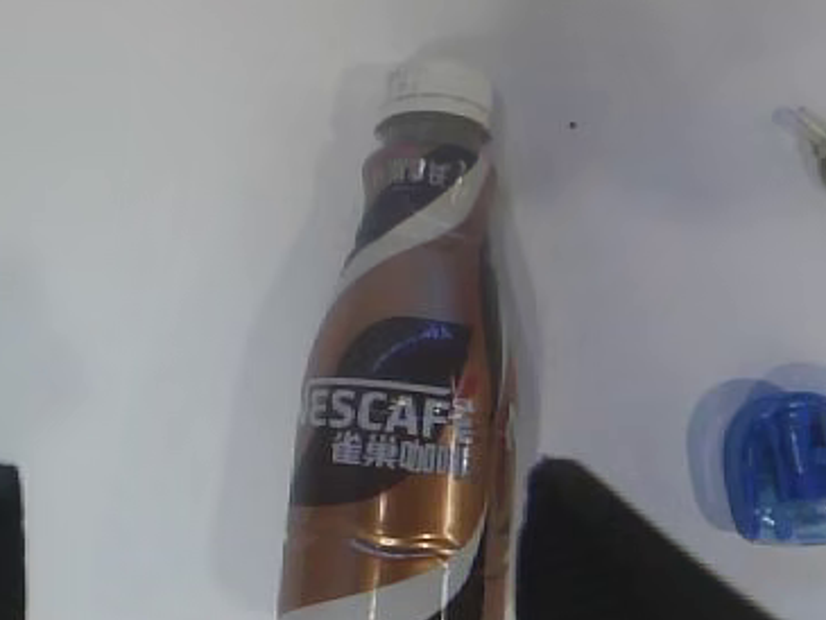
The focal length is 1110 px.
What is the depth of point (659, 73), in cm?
33.9
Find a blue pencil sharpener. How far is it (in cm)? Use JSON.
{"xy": [802, 465], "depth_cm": 29.8}
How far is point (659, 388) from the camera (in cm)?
32.2
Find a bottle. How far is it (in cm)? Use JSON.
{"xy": [399, 521], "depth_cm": 26.7}
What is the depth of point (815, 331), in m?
0.319
